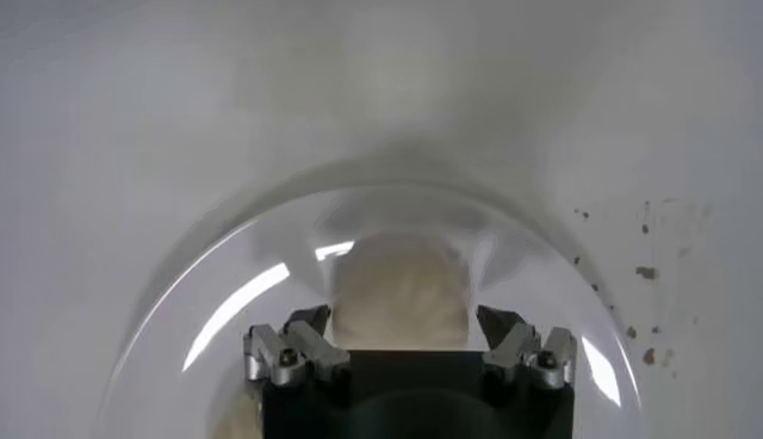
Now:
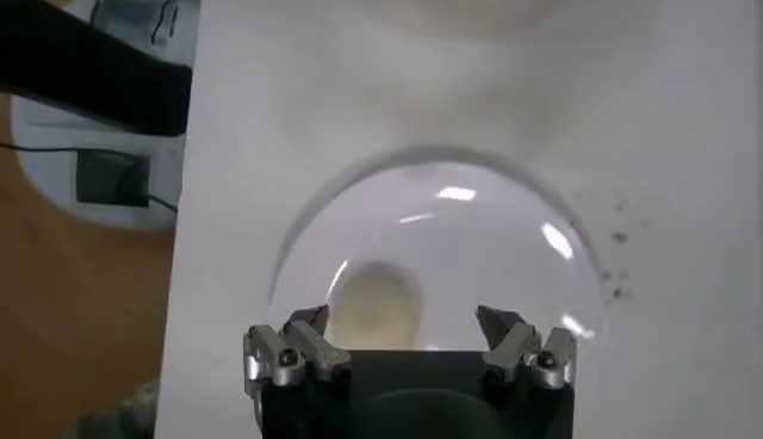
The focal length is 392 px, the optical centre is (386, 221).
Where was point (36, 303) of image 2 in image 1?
out of view
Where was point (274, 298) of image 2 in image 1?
[113, 424]
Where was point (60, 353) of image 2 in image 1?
out of view
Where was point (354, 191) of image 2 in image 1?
[226, 240]
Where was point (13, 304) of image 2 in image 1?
out of view
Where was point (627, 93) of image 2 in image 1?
[640, 52]
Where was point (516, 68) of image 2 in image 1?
[474, 23]
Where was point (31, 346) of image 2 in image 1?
out of view
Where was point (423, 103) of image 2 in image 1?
[334, 86]
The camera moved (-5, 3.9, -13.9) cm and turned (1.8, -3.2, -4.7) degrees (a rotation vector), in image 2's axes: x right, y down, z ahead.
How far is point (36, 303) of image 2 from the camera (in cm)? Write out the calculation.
Match in image 1: out of view, so can't triangulate
Depth by eye ≈ 107.7 cm
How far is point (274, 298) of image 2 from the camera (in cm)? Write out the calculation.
Match in image 1: (113, 424)
Lens distortion: small
Corrected for the turn = (113, 424) rotated by (-1.8, 3.2, 4.7) degrees = (125, 410)
Shift in x = 125 - 274 = -149 px
Pixels from centre = 125 - 386 = -261 px
Depth = (focal length × move right - pixels from centre × move ahead) / shift = (392 × (-5) - (-261) × (-13.9)) / (-149) = (-1960 - 3627.9) / (-149) = -5587.9 / (-149) = 37.5 cm
